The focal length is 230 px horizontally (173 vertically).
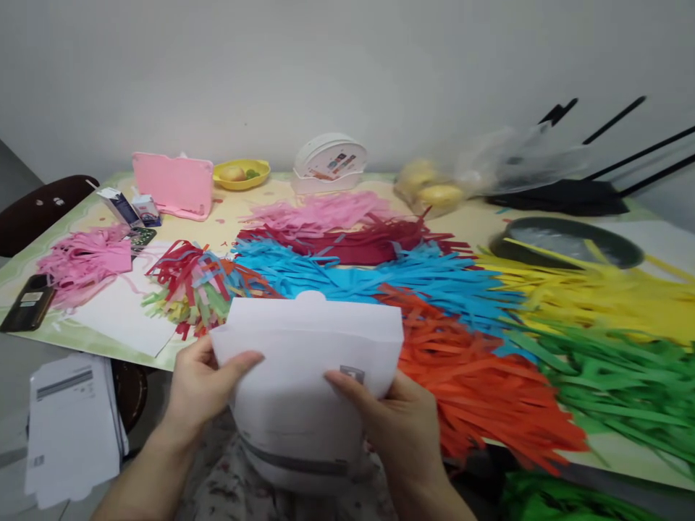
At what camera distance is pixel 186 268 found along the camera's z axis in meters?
0.33

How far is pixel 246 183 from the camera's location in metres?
0.66

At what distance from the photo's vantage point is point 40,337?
211mm

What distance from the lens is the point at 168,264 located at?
308 millimetres

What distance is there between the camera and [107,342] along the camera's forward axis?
25.8cm

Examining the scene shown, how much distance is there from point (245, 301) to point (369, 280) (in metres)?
0.32

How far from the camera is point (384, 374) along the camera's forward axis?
0.25 metres

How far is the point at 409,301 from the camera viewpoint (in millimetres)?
482

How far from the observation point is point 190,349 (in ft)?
0.62

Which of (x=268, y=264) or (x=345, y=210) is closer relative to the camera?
(x=268, y=264)

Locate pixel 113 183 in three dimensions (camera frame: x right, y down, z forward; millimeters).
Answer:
(-758, -388, 562)

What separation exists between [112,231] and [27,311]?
300 mm

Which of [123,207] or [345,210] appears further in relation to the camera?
[345,210]

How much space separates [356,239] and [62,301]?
658 millimetres

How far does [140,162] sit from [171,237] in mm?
279

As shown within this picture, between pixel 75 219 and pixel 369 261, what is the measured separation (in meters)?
0.81

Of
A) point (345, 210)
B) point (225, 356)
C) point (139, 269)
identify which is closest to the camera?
point (225, 356)

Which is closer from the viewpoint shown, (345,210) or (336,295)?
(336,295)

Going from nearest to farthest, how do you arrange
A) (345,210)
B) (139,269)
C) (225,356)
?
(225,356) < (139,269) < (345,210)

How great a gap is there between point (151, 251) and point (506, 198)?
86.3cm

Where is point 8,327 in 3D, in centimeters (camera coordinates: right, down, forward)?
(-56.8, 17.2, 18.6)

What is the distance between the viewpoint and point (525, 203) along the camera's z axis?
92.0 centimetres

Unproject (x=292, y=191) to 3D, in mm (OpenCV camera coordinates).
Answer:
(-145, -279, 720)
